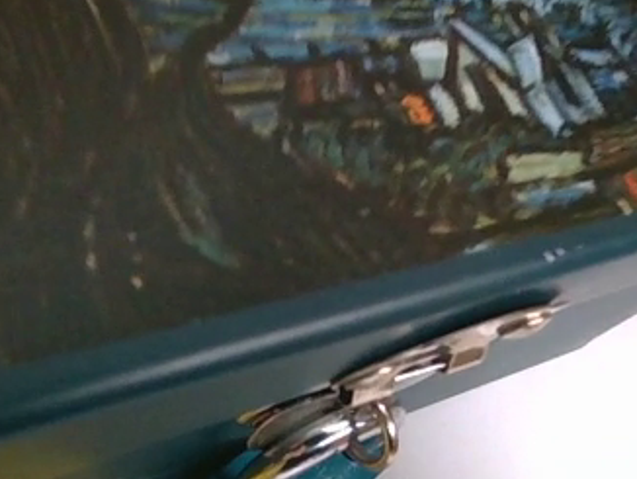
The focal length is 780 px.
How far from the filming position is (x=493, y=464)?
13.2 cm

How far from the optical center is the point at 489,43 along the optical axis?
2.63 inches

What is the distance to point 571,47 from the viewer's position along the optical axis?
0.231 feet

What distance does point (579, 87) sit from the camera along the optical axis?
6.9 centimetres

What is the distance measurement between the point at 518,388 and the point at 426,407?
21mm

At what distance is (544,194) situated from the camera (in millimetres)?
62

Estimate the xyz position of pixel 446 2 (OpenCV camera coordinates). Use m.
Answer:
(0.011, -0.020, 0.067)

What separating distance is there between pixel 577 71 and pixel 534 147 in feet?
0.035

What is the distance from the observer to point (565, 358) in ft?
0.489

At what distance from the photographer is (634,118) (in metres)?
0.070

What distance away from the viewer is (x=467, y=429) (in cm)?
13.3

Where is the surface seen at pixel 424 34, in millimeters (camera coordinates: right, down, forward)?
(9, -17, 65)
